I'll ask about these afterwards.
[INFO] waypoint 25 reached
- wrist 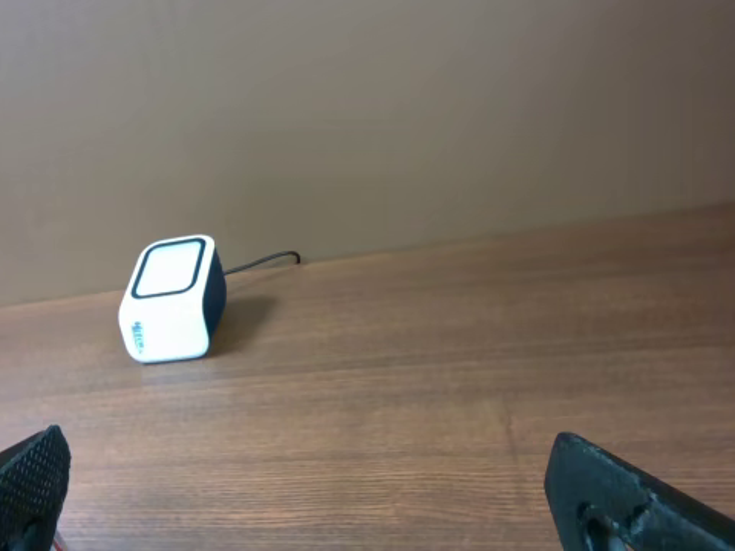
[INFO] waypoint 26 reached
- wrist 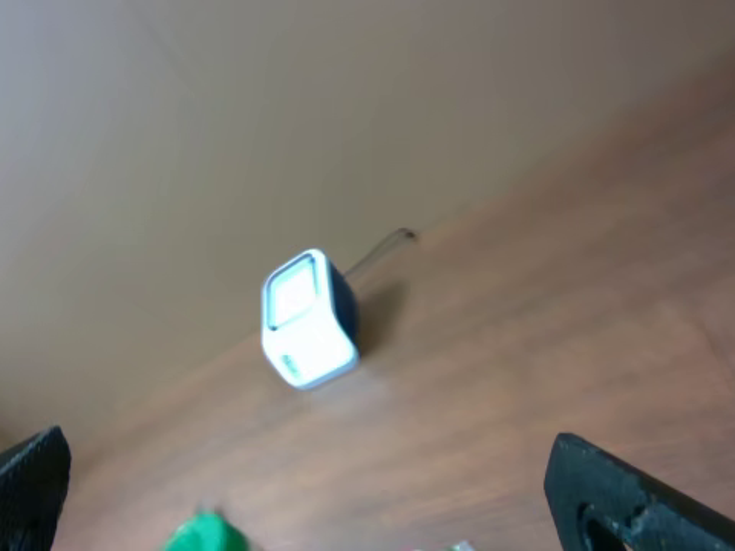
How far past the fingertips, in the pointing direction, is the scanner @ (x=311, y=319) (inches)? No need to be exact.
~14 in

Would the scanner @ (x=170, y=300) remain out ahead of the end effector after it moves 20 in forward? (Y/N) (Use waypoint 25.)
N

